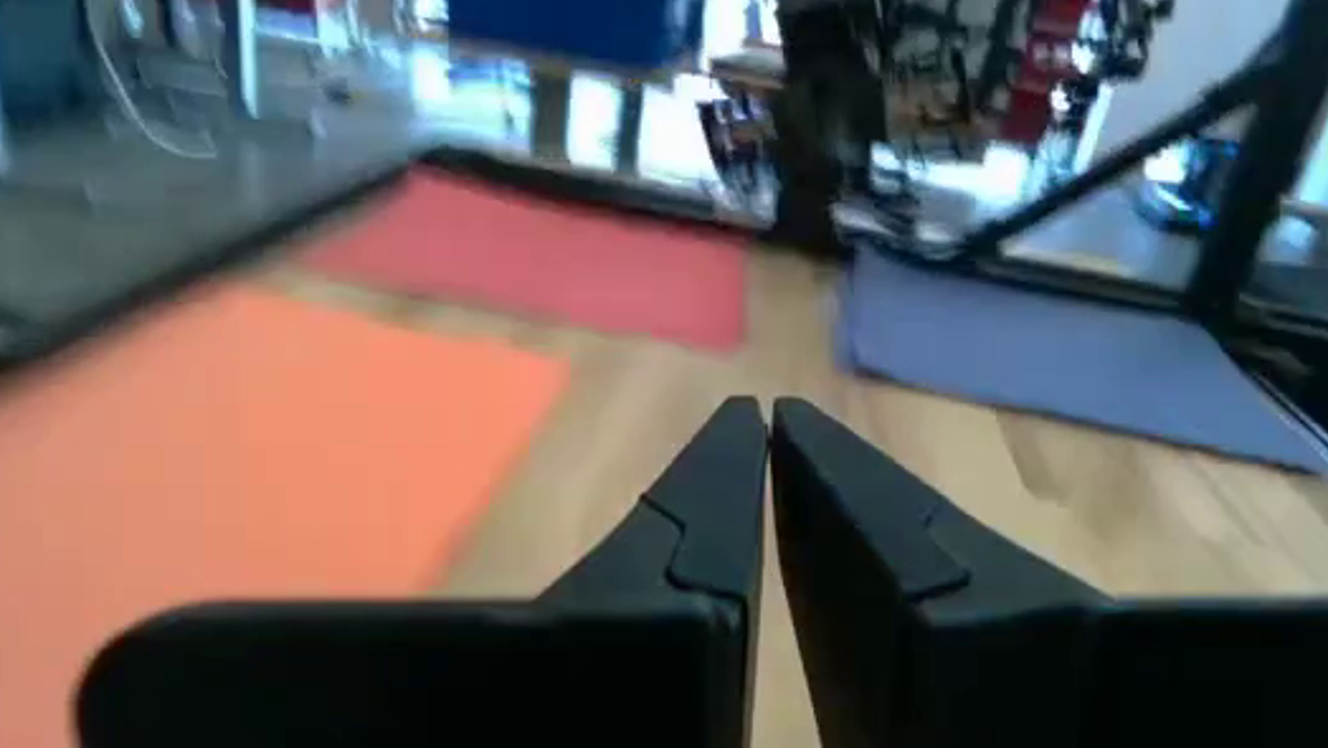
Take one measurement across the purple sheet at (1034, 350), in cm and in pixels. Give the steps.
Actual size ≈ 35.4 cm
Edges: (838, 307), (1276, 404)
Size in pixels = sqrt((1276 - 838)^2 + (404 - 307)^2) = 449 px
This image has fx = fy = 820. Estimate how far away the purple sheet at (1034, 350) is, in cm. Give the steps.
Distance = focal length * actual size / size in pixels = 820 * 35.4 / 449 = 64.7 cm
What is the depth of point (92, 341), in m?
0.401
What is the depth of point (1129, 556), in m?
0.420
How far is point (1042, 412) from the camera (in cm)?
56.0
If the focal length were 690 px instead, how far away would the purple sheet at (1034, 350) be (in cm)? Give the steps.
Distance = focal length * actual size / size in pixels = 690 * 35.4 / 449 = 54.4 cm
